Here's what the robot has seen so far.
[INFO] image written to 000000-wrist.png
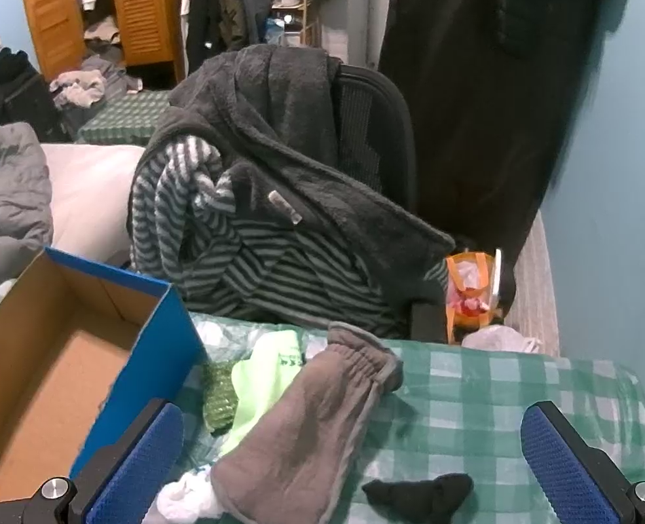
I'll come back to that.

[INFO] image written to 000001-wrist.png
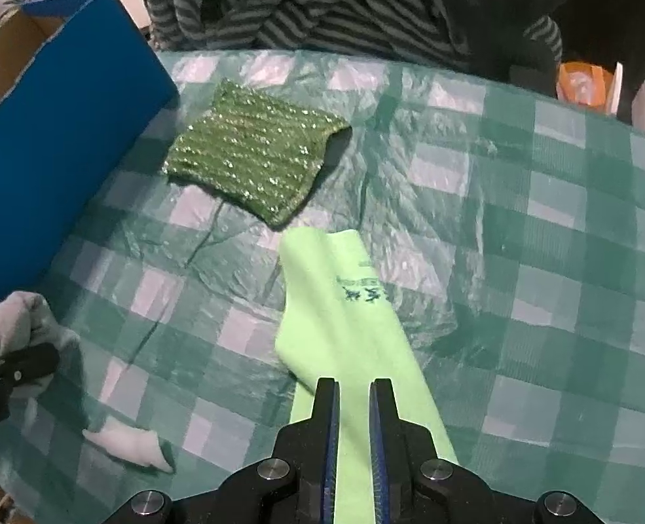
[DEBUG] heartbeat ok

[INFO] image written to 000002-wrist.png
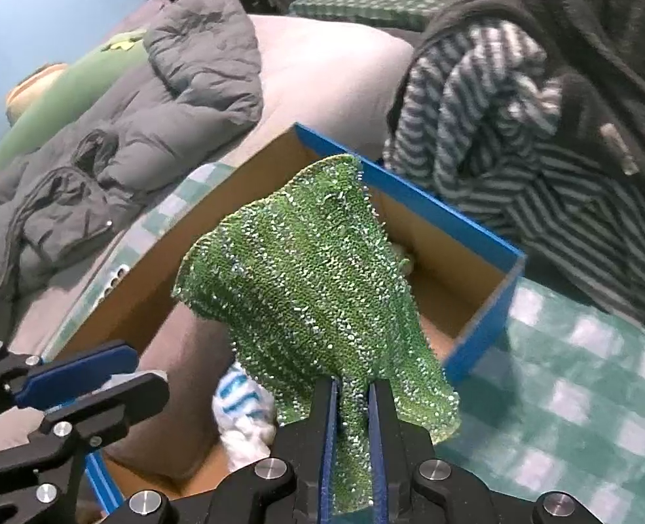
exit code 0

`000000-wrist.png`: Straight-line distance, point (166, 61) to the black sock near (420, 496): 2551 mm.
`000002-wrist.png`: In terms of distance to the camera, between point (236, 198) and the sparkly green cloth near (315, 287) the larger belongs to point (236, 198).
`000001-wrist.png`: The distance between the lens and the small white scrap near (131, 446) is 180 mm.
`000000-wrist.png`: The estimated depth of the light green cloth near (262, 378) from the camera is 400 mm.
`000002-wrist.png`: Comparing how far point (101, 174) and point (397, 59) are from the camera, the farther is point (397, 59).
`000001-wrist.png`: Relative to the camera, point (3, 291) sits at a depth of 223 mm.
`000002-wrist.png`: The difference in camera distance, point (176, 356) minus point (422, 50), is -125 mm.
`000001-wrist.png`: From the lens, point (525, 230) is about 194 mm away.
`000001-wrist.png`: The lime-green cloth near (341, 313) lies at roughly 191 mm from the camera.
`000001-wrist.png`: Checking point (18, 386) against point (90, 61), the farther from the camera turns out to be point (90, 61).
